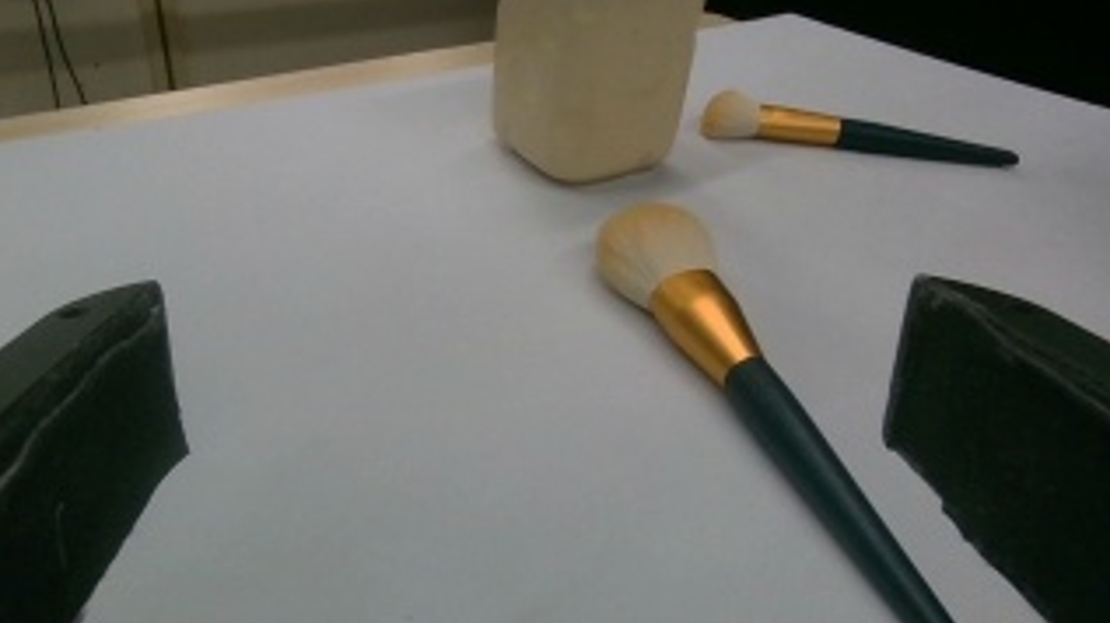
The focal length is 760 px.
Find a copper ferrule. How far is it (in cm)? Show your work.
Pixel: (695, 309)
Endpoints: (676, 345), (733, 300)
Size in pixels = √((733 - 676)² + (345 - 300)²) = 73 px
Real size ≈ 2.7 cm
Distance = focal length × real size / size in pixels = 760 × 2.7 / 73 = 28.1 cm
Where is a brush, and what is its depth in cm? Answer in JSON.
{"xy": [653, 250], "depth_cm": 29.1}
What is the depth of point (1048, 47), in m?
0.759
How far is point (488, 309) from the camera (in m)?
0.300
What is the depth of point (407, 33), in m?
1.778
